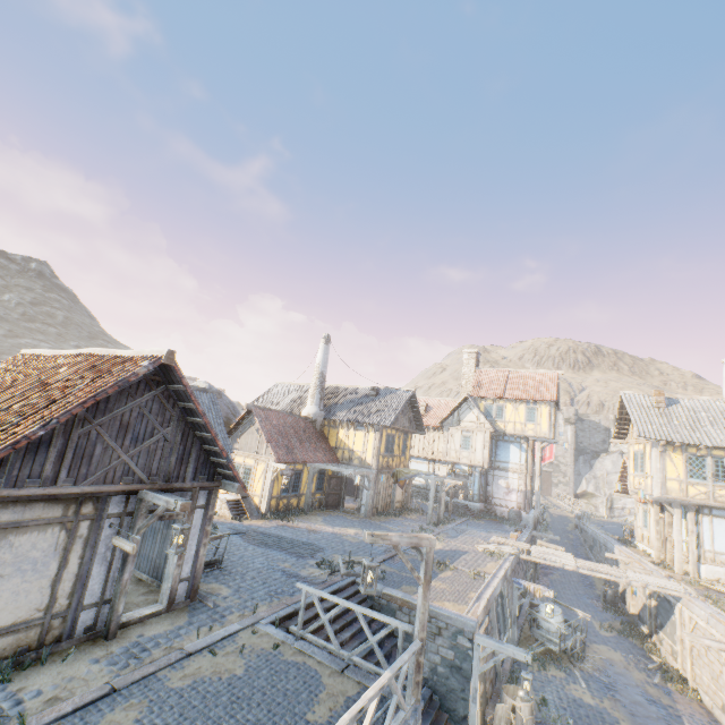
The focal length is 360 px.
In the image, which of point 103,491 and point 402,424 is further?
point 402,424

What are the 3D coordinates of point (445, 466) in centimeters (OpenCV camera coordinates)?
(777, 967, 3381)

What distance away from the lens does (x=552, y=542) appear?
108 feet

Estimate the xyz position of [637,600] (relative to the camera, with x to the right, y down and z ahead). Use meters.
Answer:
(15.81, 13.72, 20.86)

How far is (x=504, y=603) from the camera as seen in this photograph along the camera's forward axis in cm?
1574

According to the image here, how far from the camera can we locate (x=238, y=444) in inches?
846

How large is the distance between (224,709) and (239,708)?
241 millimetres

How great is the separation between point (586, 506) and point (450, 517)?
4284cm

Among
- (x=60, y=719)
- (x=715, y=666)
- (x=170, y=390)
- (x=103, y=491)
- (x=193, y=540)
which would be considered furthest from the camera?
(x=715, y=666)

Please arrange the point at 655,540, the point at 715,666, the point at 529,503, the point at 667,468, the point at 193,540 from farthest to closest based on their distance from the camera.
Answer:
the point at 529,503, the point at 655,540, the point at 667,468, the point at 715,666, the point at 193,540

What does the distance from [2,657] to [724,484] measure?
28.0m

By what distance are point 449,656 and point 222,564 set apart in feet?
25.3

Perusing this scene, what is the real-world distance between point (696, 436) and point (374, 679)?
21.6m

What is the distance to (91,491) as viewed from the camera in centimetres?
716

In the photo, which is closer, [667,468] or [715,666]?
[715,666]

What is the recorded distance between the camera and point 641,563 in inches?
811

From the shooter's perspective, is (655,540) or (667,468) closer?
(667,468)

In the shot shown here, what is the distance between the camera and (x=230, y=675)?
6.98 m

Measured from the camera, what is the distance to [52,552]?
6895 millimetres

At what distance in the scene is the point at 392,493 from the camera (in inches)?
1011

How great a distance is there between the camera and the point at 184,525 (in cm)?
759

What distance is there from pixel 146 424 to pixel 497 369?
31458 millimetres

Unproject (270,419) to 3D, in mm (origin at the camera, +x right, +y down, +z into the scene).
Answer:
(-5551, 3440, 21797)
